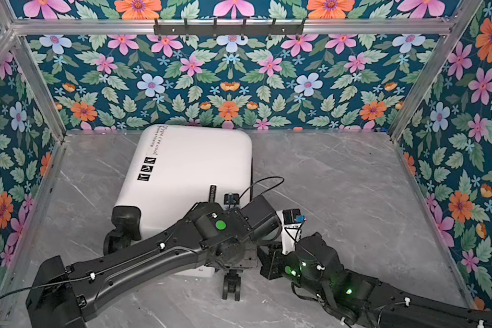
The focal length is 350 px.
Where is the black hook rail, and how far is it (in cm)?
(186, 30), 93.5 cm
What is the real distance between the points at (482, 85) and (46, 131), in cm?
128.2
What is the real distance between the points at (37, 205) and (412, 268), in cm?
109.1
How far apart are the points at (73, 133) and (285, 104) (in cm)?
74.5
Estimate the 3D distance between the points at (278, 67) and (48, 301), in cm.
88.1
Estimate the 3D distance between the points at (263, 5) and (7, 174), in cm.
82.6
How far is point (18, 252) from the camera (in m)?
0.998
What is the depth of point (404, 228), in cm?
99.0
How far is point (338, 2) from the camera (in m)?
0.908
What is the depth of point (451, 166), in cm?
99.2
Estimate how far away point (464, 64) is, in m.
0.936
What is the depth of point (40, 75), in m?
1.074
